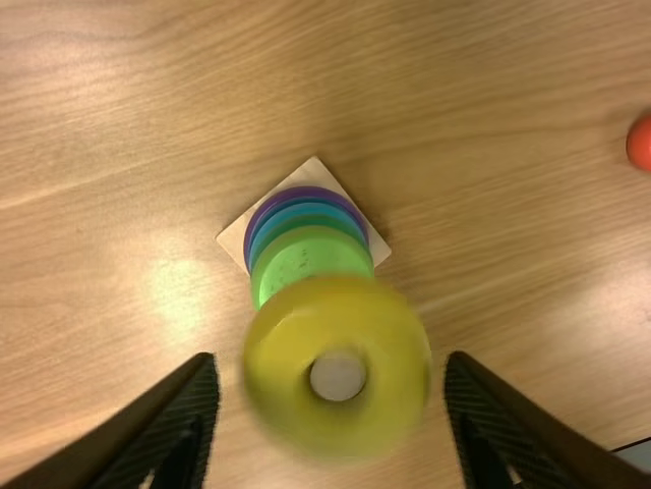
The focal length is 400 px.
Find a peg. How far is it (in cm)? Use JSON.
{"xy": [338, 375], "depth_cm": 10.0}
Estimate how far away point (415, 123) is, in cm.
27.3
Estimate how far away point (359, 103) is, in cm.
26.6
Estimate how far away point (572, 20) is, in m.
0.271
